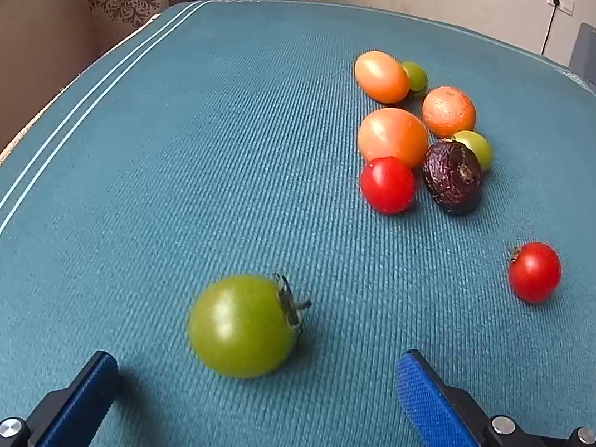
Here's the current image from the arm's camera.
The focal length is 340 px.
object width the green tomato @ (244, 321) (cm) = 3.1
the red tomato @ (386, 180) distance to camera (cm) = 14.2
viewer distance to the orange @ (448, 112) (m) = 0.178
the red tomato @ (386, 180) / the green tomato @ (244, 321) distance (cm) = 9.5
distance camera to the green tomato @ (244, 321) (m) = 0.092
